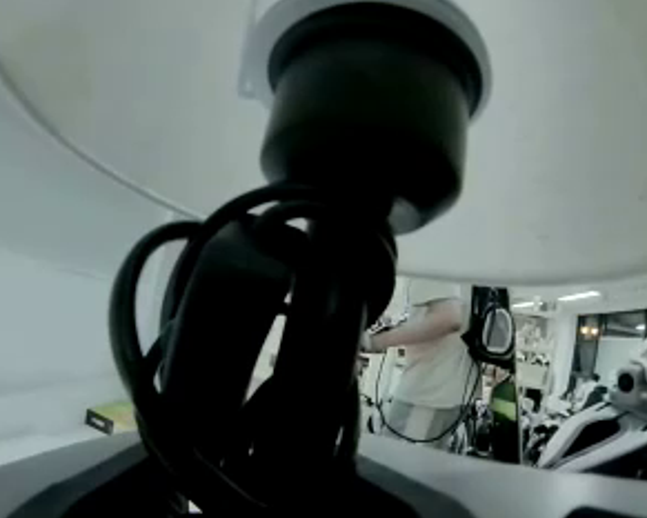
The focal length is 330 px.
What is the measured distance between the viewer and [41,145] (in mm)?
351

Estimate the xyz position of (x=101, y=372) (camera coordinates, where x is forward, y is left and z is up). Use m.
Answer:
(0.527, 0.417, -0.221)

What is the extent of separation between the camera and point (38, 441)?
336 millimetres

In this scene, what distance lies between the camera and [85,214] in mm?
460

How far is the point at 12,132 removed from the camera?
30.0 cm

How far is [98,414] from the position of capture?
47.1cm

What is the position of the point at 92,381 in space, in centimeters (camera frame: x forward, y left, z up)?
(49.3, 41.3, -22.8)

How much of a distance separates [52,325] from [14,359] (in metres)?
0.083

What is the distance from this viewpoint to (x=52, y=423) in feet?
1.269

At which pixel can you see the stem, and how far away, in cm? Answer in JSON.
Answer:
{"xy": [327, 341], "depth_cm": 7.9}

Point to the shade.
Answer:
(639, 43)

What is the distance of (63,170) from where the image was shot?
1.310 ft

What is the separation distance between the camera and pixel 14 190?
318 mm
